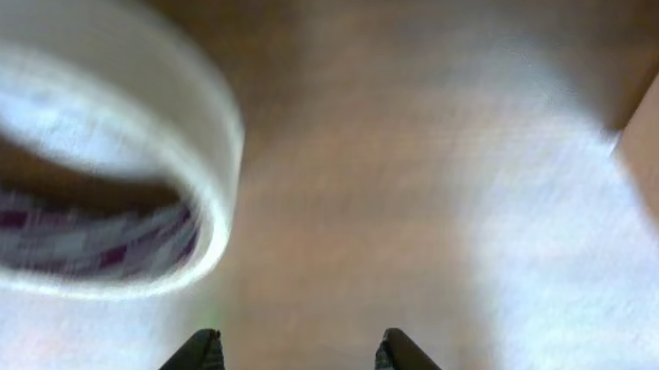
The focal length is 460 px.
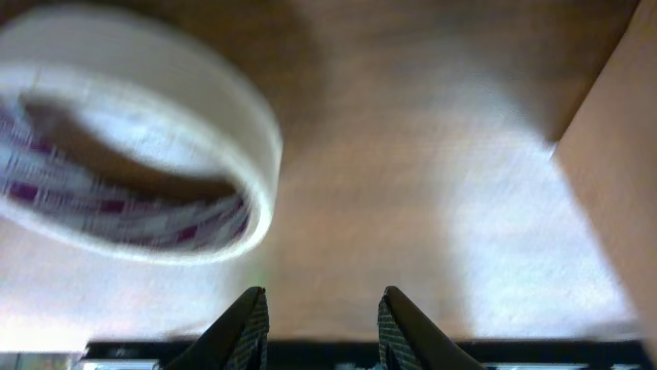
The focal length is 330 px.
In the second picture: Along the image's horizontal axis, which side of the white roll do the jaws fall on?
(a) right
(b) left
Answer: (a)
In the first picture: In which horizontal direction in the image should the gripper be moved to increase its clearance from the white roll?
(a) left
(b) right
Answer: (b)
